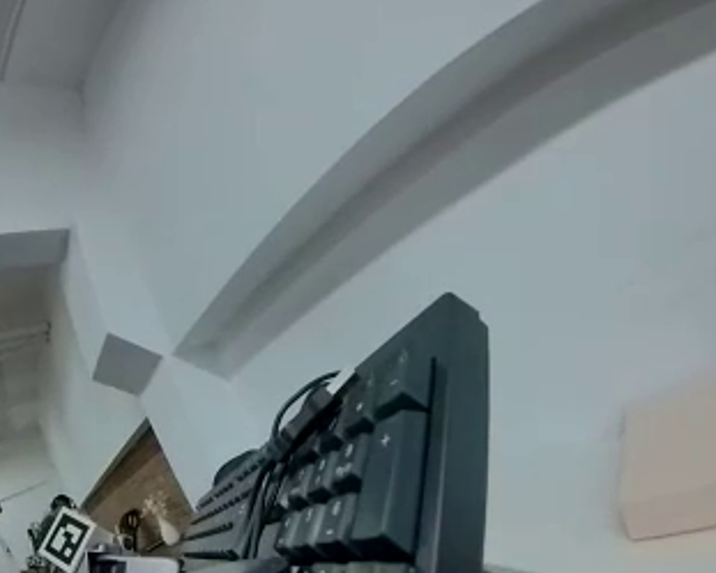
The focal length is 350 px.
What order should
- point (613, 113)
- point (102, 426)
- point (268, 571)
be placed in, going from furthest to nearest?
point (102, 426), point (613, 113), point (268, 571)

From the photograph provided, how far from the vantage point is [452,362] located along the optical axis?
0.365 ft

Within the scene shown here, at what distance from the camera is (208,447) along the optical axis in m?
0.95

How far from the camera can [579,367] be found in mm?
565

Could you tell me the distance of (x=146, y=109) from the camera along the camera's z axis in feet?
3.32

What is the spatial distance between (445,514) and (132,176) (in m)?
1.32

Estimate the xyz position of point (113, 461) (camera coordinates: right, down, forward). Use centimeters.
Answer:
(-148.8, 94.8, 164.2)

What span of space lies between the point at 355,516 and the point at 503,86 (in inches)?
30.38

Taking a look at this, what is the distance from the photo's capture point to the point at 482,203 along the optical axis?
67.4 cm

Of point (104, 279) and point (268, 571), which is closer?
point (268, 571)

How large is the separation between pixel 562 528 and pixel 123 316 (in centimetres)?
122.0

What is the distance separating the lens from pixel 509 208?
647 millimetres

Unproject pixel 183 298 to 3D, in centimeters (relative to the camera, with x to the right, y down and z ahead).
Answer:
(-48.9, 1.3, 93.7)

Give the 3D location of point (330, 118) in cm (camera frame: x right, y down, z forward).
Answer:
(-5.0, -31.3, 65.6)

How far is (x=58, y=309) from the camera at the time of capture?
6.104ft

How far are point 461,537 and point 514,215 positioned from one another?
655 millimetres

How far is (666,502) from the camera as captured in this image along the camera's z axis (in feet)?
0.81

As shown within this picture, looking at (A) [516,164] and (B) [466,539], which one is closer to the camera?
(B) [466,539]

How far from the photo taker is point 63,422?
221.6 cm

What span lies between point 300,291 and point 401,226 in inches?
12.32

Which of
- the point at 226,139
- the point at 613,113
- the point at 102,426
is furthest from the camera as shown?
the point at 102,426

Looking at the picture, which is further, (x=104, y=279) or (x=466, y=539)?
(x=104, y=279)

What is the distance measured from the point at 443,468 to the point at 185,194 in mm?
996
